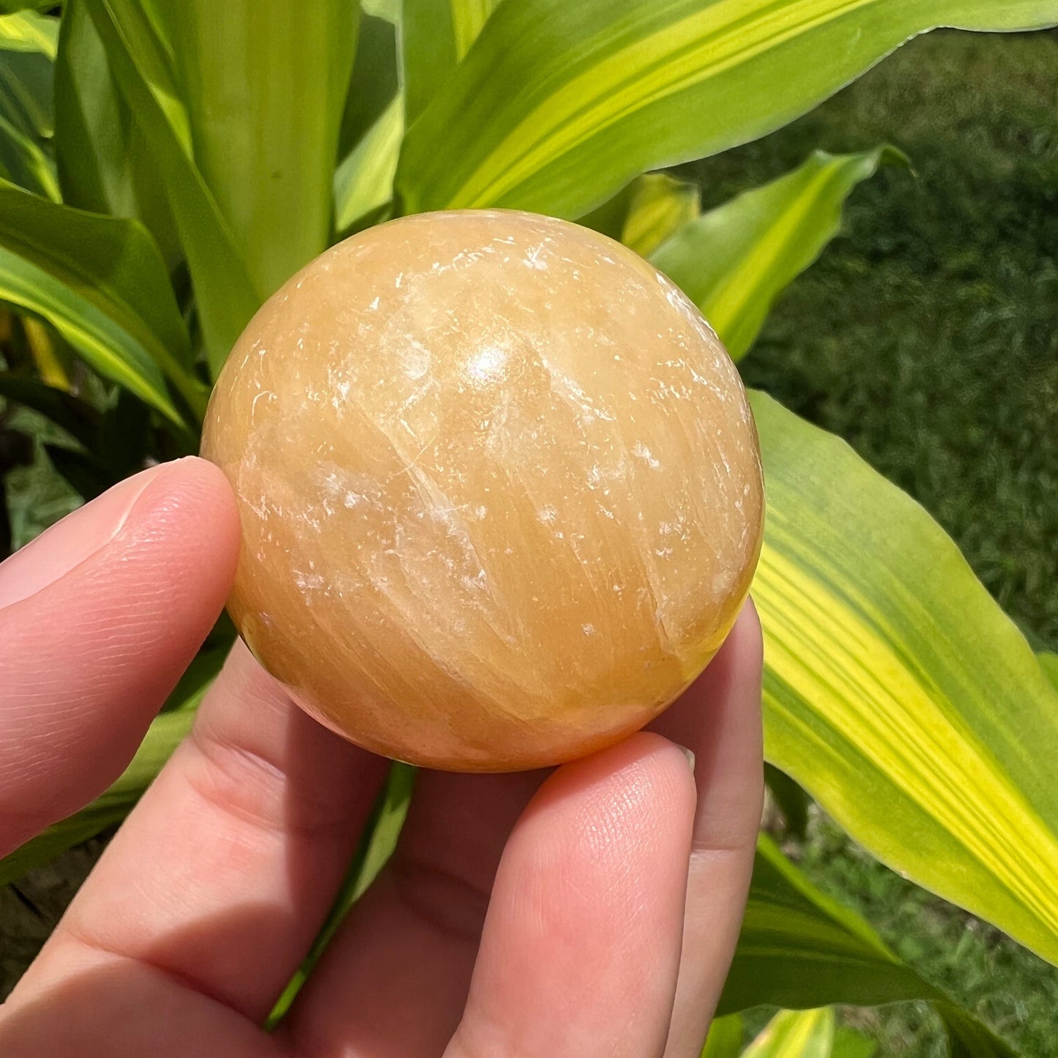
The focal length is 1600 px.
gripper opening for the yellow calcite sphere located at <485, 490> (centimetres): 4.8
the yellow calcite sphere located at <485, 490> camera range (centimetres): 13.4
